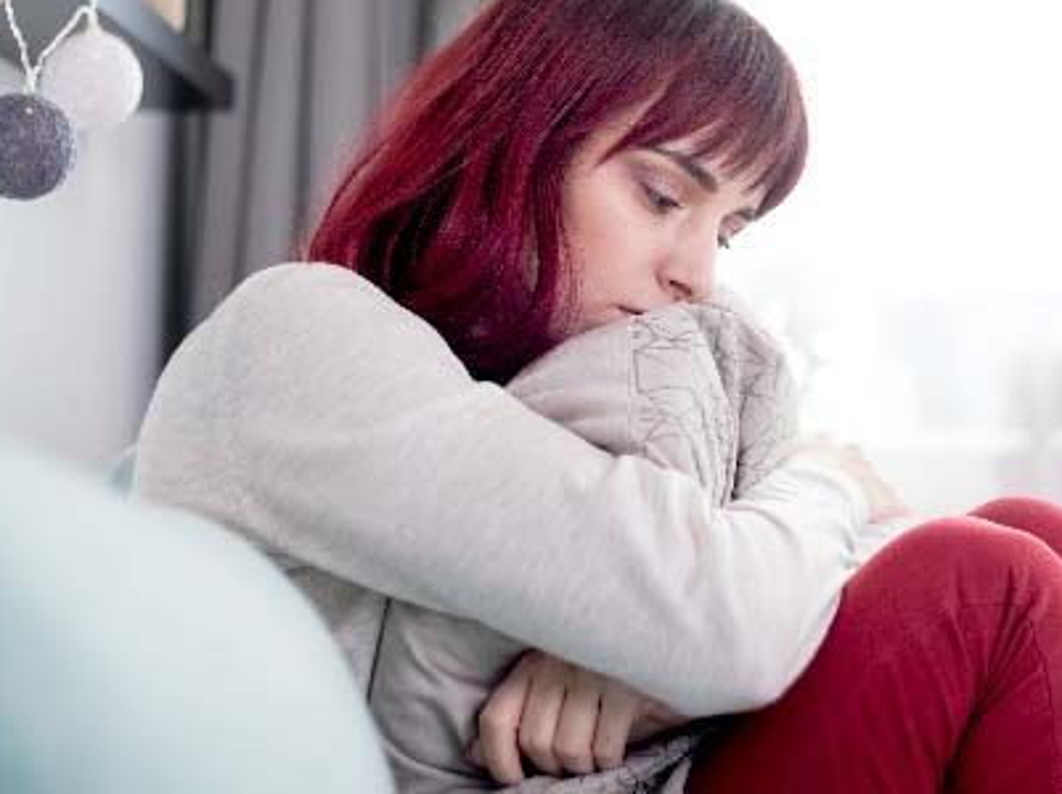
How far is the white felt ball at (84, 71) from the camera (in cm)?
143.2
